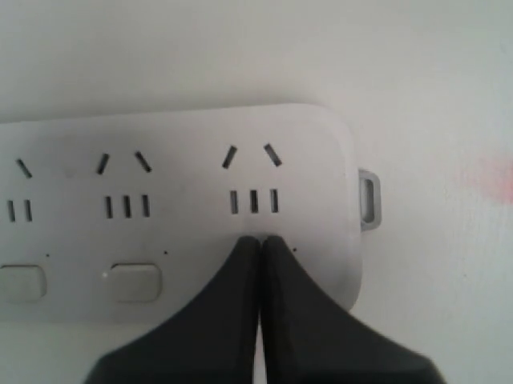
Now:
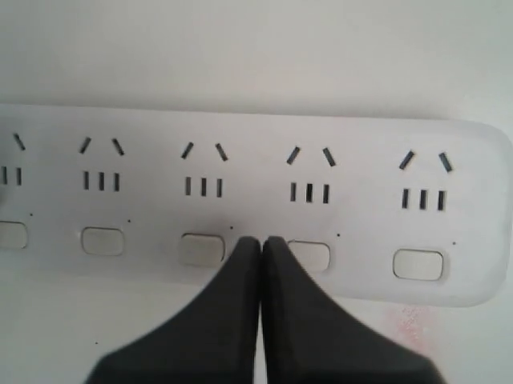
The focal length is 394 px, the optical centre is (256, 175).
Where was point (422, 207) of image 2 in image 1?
[254, 211]
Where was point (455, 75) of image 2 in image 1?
[282, 48]
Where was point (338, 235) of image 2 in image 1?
[165, 253]
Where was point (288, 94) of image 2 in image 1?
[99, 92]
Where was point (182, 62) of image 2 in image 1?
out of view
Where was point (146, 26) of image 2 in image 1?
out of view
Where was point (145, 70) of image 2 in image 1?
out of view
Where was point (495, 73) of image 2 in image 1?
[328, 40]
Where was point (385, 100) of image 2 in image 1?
[208, 87]
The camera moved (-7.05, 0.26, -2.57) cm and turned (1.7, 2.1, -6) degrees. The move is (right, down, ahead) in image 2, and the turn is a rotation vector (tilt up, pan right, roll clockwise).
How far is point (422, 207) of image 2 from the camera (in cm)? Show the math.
Same point in image 1: (254, 211)
Lens distortion: small
Corrected for the turn = (254, 211) rotated by (-1.7, -2.1, 6) degrees = (235, 222)
Shift in x = 235 - 422 = -187 px
Pixels from centre = 235 - 256 = -21 px
Depth = (focal length × move right - pixels from centre × move ahead) / shift = (394 × (-7.05) - (-21) × (-2.57)) / (-187) = (-2777.7 - 53.97) / (-187) = -2831.67 / (-187) = 15.1 cm
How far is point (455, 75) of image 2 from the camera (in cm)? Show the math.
Same point in image 1: (282, 48)
Lens distortion: small
Corrected for the turn = (282, 48) rotated by (-1.7, -2.1, 6) degrees = (280, 64)
Shift in x = 280 - 455 = -175 px
Pixels from centre = 280 - 256 = 24 px
Depth = (focal length × move right - pixels from centre × move ahead) / shift = (394 × (-7.05) - 24 × (-2.57)) / (-175) = (-2777.7 - (-61.68)) / (-175) = -2716.02 / (-175) = 15.5 cm
